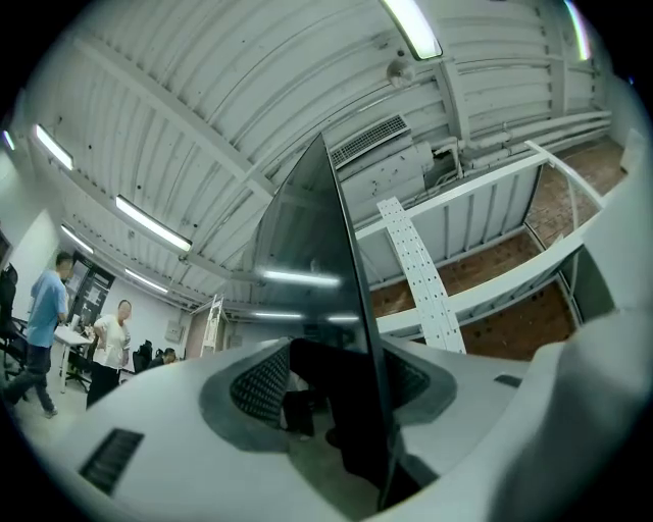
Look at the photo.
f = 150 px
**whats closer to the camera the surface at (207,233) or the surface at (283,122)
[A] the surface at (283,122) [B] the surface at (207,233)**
A

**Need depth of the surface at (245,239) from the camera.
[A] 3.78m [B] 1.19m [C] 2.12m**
C

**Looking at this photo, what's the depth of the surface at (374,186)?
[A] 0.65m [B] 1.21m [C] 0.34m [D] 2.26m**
B

